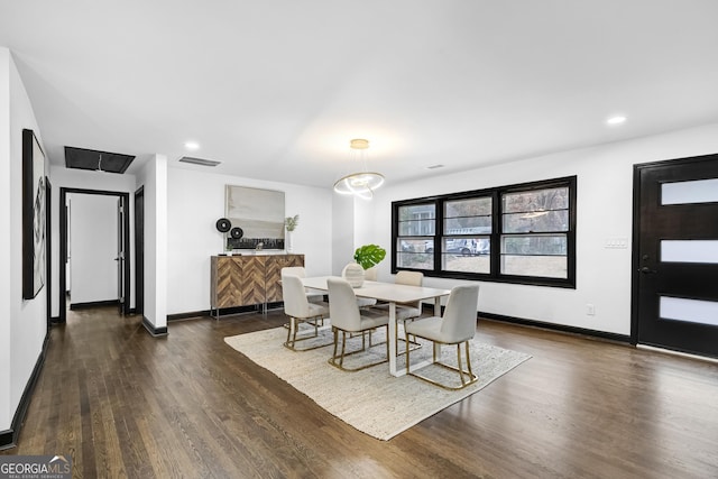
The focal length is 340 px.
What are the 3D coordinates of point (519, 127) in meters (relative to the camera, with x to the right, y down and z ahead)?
(1.68, -1.17, 3.60)

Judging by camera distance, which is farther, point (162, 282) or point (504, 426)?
point (162, 282)

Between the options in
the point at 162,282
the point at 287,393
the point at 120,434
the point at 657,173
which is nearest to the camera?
the point at 120,434

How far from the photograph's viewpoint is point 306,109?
10.1ft

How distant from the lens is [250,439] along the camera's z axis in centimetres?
216

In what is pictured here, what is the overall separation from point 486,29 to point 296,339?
370 cm

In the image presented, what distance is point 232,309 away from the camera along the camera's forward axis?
6.04 metres

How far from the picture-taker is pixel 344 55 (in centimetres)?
221

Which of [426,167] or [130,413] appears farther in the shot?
[426,167]

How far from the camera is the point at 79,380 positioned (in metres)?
3.04

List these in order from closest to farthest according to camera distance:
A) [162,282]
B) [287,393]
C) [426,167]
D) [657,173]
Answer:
[287,393], [657,173], [162,282], [426,167]

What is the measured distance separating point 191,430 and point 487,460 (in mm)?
1850

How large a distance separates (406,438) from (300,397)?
0.96m

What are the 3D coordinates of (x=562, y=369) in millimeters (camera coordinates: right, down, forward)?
(1963, 1254, 3320)

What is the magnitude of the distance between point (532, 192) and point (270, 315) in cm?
458

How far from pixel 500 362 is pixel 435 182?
3.52m

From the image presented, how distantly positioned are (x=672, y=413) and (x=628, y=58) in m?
2.49

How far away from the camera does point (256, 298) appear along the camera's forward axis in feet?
19.2

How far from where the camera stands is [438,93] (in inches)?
109

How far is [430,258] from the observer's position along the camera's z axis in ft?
21.1

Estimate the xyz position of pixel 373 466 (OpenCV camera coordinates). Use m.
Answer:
(0.08, 1.25, 1.90)

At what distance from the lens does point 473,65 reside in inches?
92.5

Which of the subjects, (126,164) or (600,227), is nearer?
(600,227)
